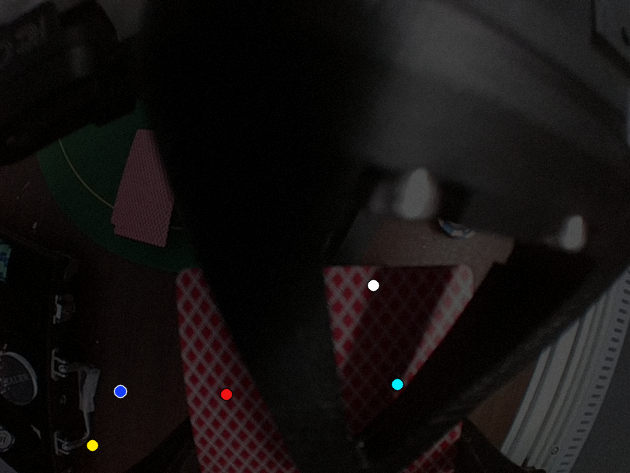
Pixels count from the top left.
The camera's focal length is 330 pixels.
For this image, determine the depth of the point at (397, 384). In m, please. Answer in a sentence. That's 0.066 metres.
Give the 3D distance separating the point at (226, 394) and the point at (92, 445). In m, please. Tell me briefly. ~0.356 metres
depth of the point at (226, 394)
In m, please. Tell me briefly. Close to 0.064 metres.
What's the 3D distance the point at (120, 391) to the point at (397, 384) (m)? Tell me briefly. Looks like 0.306 metres.
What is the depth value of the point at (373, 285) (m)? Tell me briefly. About 0.065 metres from the camera.
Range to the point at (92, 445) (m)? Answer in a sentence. The camera is 0.256 metres from the point at (92, 445).
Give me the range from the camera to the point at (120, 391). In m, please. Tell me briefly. 0.257 metres.
